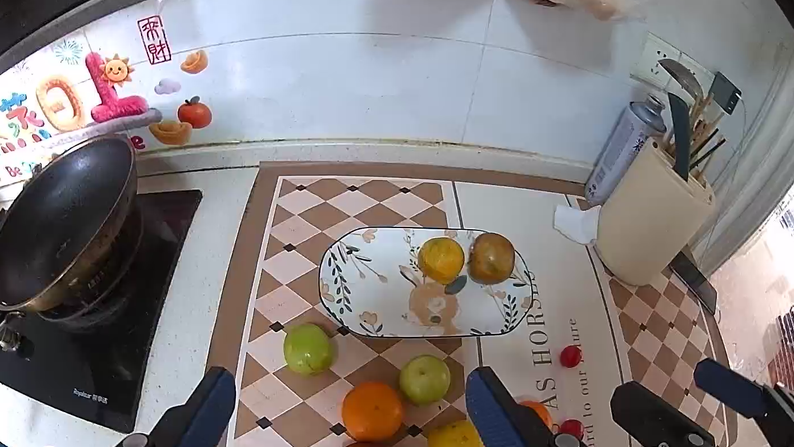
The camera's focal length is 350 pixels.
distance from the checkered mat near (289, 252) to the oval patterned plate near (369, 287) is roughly 0.125 meters
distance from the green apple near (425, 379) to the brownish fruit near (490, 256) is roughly 0.174 meters
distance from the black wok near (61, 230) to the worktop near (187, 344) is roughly 0.319 meters
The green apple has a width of 0.055 meters.
